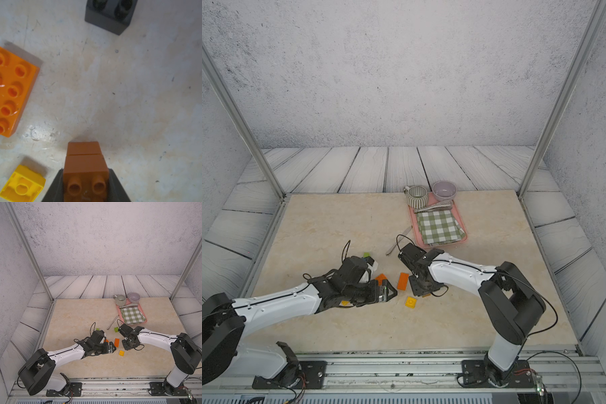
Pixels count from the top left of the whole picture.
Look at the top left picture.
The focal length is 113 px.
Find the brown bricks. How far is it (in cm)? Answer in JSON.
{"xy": [86, 162], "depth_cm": 8.5}
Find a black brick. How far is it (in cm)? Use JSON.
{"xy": [110, 15], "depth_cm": 7.2}
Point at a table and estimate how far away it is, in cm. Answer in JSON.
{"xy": [155, 104], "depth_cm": 11.0}
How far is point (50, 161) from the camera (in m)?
0.118
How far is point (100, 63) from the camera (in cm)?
9.8
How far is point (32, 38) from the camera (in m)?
0.091
